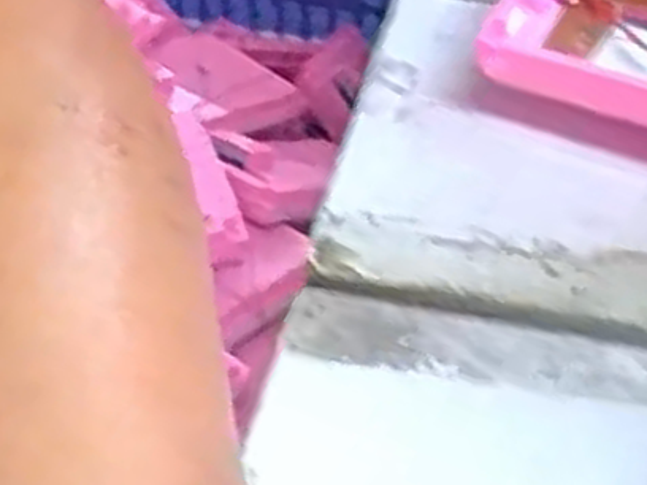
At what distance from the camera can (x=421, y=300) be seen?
0.37 metres

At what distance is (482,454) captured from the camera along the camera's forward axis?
1.112 ft

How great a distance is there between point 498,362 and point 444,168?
7.9cm

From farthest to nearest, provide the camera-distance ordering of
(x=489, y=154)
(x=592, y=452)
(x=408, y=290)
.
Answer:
(x=489, y=154) → (x=408, y=290) → (x=592, y=452)

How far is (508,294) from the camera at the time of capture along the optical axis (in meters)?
0.37

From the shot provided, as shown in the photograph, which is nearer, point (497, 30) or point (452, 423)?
point (452, 423)

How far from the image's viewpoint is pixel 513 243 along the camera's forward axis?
381 mm

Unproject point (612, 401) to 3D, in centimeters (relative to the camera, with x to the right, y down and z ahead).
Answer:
(8.4, 4.6, 34.8)

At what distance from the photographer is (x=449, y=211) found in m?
0.39

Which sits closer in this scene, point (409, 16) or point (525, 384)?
point (525, 384)

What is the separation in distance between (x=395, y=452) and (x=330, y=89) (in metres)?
0.78

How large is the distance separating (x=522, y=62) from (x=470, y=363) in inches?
4.17

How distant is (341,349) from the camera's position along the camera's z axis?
0.36 m

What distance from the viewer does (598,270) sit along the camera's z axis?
37.3cm

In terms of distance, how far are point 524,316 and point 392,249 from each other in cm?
4.7

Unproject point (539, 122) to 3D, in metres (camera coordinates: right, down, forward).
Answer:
(0.076, -0.042, 0.422)

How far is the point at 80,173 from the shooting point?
21.9 cm

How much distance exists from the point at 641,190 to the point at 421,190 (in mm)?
74

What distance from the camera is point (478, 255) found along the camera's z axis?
379mm

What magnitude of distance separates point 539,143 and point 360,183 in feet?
0.22

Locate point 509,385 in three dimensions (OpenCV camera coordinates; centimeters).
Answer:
(5.5, 4.2, 35.2)

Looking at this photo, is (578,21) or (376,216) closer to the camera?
(376,216)

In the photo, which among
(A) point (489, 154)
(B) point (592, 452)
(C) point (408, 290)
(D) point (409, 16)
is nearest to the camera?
(B) point (592, 452)
